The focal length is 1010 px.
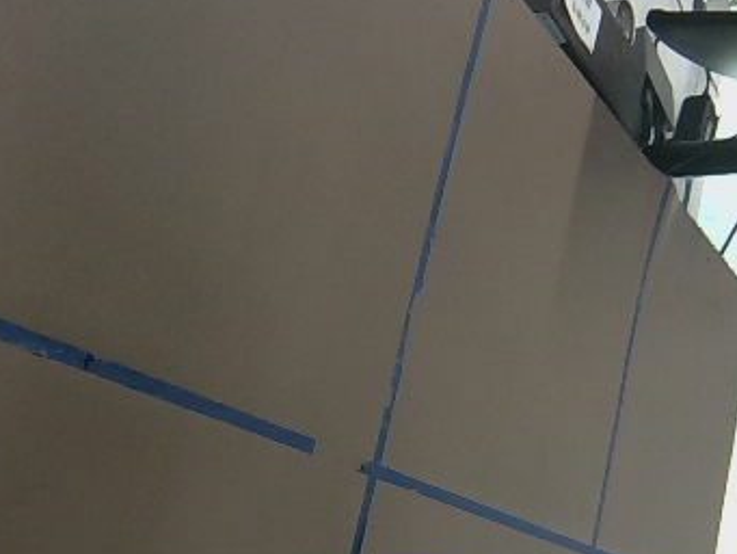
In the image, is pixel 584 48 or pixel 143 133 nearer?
pixel 143 133

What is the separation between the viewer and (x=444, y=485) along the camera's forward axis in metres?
0.775

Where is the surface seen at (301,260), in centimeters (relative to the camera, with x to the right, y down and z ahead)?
(-4.2, -1.0, 62.7)

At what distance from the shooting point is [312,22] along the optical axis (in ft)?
2.062

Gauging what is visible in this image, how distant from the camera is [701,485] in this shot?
4.166 ft

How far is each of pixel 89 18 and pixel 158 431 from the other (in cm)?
21.5

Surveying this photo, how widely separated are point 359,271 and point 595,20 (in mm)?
502

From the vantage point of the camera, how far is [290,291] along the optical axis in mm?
620

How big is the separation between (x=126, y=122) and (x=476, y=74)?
14.08 inches

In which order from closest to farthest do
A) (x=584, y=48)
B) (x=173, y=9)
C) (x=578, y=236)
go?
(x=173, y=9)
(x=578, y=236)
(x=584, y=48)

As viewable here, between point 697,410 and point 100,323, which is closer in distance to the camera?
point 100,323

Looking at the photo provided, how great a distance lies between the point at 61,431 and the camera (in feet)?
1.574

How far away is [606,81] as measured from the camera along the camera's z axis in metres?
1.071

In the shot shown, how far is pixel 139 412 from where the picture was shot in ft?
1.711

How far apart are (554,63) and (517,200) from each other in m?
0.133

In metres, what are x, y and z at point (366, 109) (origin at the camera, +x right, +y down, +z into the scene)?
(-0.002, -0.111, 0.677)

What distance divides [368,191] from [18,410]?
30.1cm

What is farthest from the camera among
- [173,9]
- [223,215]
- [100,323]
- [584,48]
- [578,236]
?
[584,48]

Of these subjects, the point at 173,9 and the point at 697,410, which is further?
the point at 697,410

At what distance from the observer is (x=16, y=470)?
1.506 ft

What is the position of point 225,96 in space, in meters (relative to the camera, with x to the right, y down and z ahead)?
(-0.081, -0.102, 0.570)

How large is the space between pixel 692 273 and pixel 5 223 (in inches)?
36.73

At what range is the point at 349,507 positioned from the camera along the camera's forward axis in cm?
67.4
